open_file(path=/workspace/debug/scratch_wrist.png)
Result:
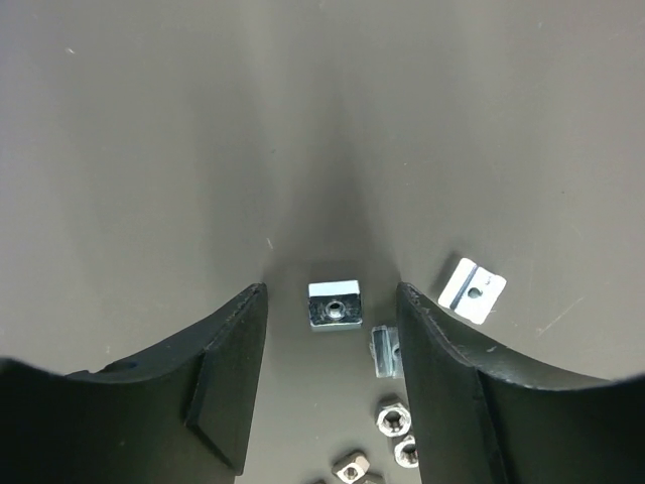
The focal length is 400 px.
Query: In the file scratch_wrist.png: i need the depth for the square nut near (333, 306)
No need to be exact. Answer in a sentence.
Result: Its depth is about 6 inches.
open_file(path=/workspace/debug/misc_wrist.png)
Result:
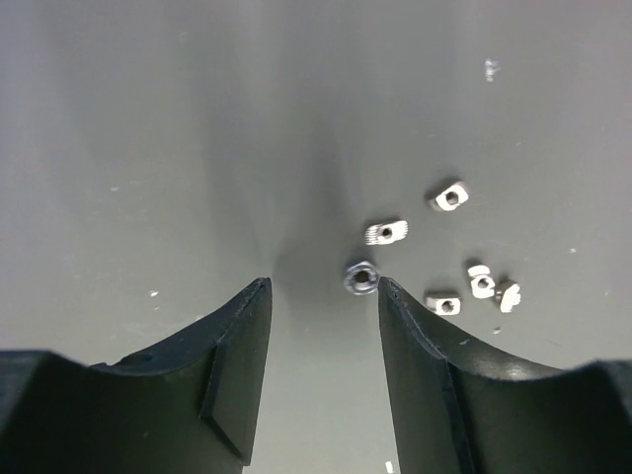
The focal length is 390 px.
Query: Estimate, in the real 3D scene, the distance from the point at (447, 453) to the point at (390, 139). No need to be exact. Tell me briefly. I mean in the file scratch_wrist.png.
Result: ~4 inches
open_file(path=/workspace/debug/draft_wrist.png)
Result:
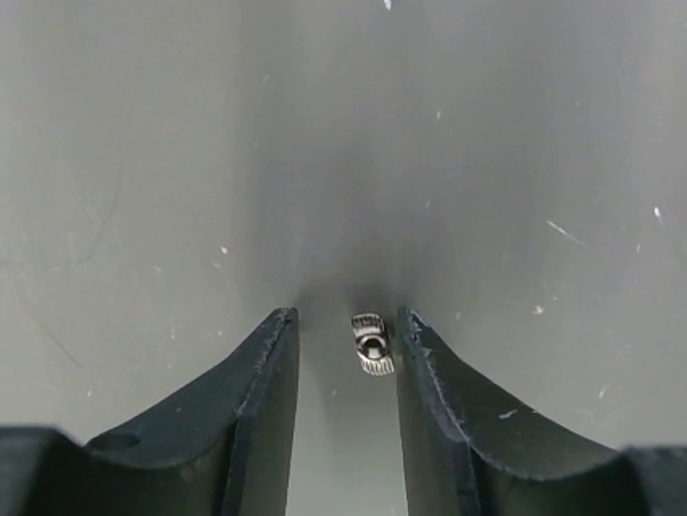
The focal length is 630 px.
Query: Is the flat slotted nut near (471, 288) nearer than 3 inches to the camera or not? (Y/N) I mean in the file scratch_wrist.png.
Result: N
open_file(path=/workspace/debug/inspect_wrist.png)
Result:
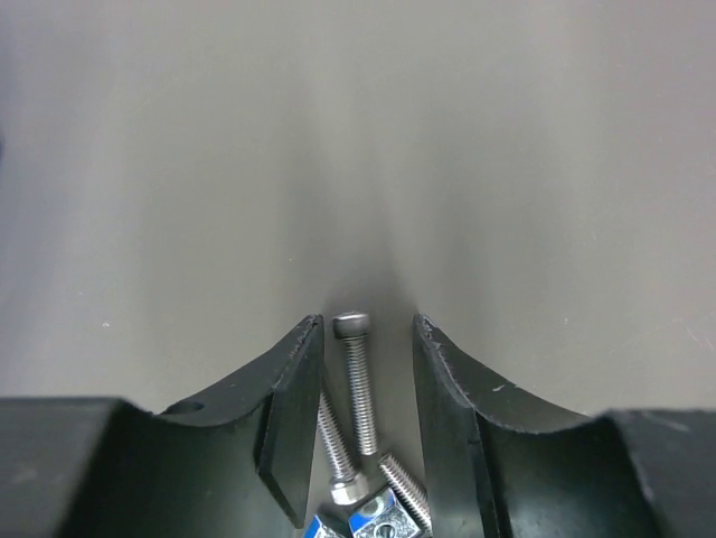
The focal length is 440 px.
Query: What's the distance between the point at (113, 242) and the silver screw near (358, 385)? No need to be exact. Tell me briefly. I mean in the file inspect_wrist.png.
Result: About 4 inches apart.
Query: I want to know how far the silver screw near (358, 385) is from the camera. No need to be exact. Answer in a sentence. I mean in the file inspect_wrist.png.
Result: That's 6 inches.
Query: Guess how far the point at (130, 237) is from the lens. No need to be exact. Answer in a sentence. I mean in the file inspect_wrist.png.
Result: It's 6 inches away.
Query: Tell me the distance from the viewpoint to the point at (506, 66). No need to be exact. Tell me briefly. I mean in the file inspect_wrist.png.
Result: 6 inches or so.
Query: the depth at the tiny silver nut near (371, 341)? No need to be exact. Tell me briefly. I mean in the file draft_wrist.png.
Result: Approximately 6 inches.
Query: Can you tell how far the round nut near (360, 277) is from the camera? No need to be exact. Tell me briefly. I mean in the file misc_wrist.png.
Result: About 6 inches.
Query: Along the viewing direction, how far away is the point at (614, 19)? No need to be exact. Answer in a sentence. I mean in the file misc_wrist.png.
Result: The camera is 5 inches from the point at (614, 19).
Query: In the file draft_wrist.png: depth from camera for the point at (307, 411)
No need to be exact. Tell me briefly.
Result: Maybe 6 inches.
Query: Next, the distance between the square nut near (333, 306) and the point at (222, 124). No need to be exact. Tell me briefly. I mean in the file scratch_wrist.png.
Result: Roughly 3 inches in a straight line.
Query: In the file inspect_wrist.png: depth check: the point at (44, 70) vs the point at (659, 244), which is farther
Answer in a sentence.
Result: The point at (44, 70) is further away.
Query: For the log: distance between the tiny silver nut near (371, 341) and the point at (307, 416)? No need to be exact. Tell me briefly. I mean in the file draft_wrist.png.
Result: Somewhere around 1 inch.
